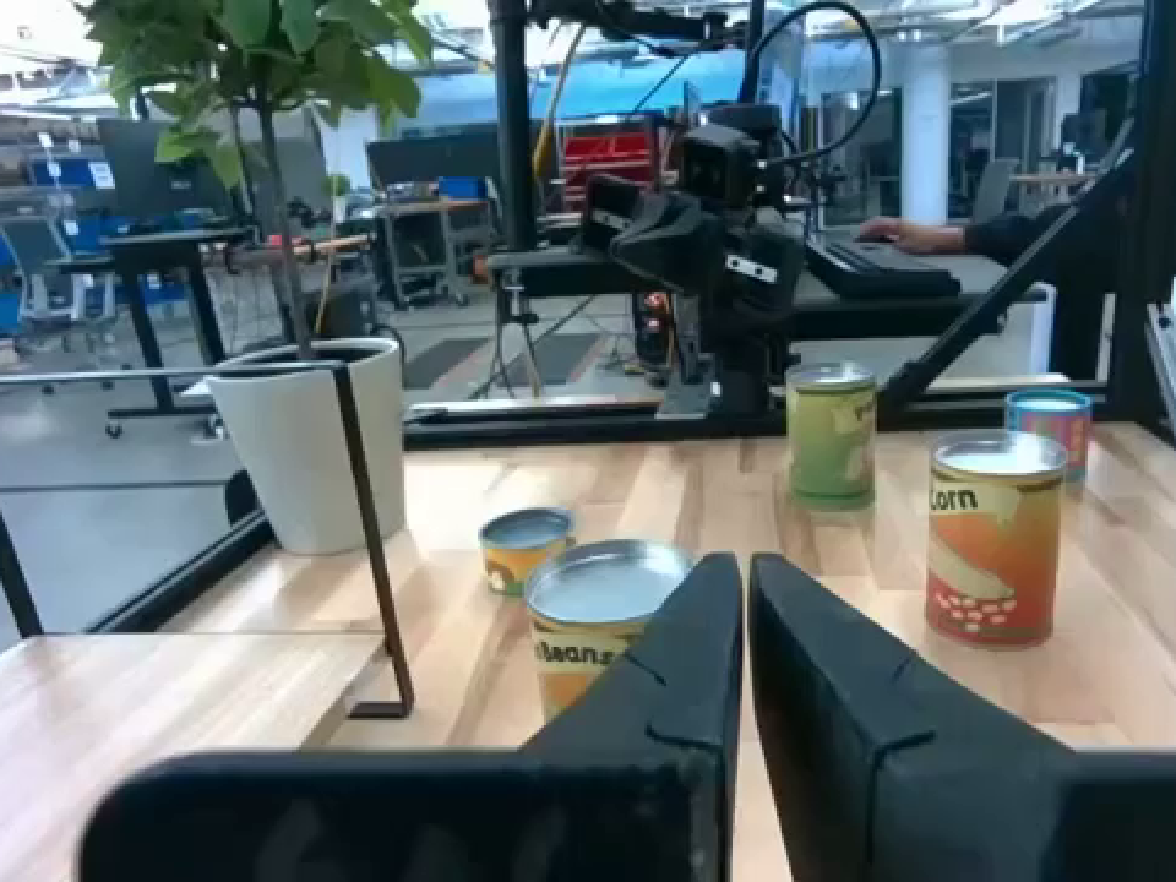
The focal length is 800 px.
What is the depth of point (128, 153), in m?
4.268
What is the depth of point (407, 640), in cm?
46.6
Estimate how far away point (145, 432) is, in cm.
417.1
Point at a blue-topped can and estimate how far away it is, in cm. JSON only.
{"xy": [1047, 412], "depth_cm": 60.5}
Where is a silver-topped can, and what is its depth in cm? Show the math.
Position in the image: (829, 390)
Opposite edges: (790, 436), (873, 436)
Apparent size = 873 - 790 = 83 px
Actual size ~ 6.1 cm
Distance from the camera = focal length * actual size / apparent size = 800 * 6.1 / 83 = 58.8 cm
